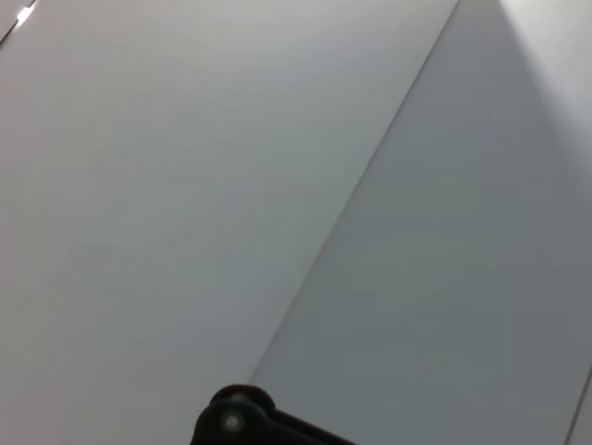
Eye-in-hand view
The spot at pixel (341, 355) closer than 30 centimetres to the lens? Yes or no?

No

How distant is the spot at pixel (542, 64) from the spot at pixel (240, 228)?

36.4 centimetres

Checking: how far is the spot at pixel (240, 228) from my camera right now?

88.0 centimetres

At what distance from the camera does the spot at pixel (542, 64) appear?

85.2 centimetres

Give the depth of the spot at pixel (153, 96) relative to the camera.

82.0 centimetres

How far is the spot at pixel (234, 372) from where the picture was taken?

87.2 centimetres

